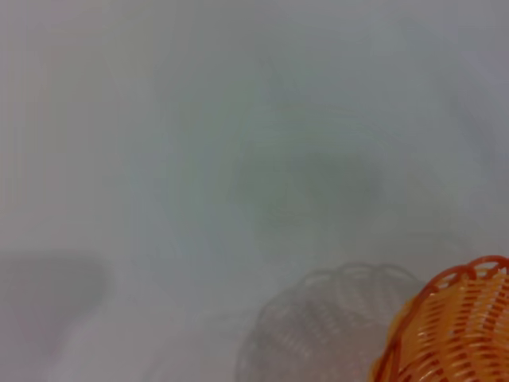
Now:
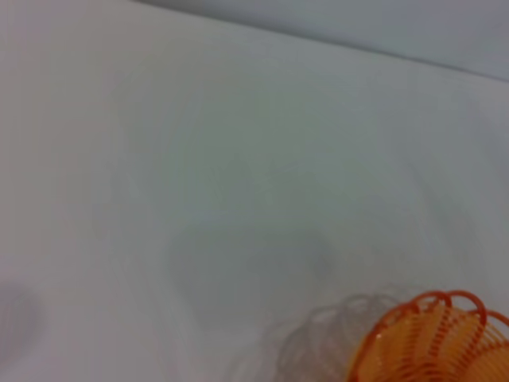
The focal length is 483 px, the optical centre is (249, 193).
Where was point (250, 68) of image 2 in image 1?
[269, 14]
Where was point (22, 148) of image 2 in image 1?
[83, 125]
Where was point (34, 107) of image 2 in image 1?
[86, 88]
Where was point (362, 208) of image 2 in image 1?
[388, 132]
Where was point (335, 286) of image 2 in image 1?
[365, 206]
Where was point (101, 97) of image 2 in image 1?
[139, 69]
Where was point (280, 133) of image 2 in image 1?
[303, 73]
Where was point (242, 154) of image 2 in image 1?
[269, 99]
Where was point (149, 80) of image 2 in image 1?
[177, 45]
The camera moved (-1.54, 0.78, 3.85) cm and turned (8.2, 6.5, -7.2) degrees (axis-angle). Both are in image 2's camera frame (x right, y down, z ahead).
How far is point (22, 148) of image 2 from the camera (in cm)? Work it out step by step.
In image 1: (83, 125)
Lens distortion: small
Without the rotation = (83, 125) rotated by (-8.2, -6.5, 7.2) degrees = (28, 169)
Shift in y = 169 - 148 = 21 px
Pixels from centre = 169 - 193 = -24 px
Depth = (focal length * move down - pixels from centre * move ahead) / shift = (483 * 0.78 - (-24) * 3.85) / 21 = (376.74 - (-92.4)) / 21 = 469.14 / 21 = 22.3 cm
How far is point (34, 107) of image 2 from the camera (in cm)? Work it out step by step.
In image 1: (86, 88)
Lens distortion: small
Without the rotation = (86, 88) rotated by (-8.2, -6.5, 7.2) degrees = (38, 132)
Shift in y = 132 - 107 = 25 px
Pixels from centre = 132 - 193 = -61 px
Depth = (focal length * move down - pixels from centre * move ahead) / shift = (483 * 0.78 - (-61) * 3.85) / 25 = (376.74 - (-234.85)) / 25 = 611.59 / 25 = 24.5 cm
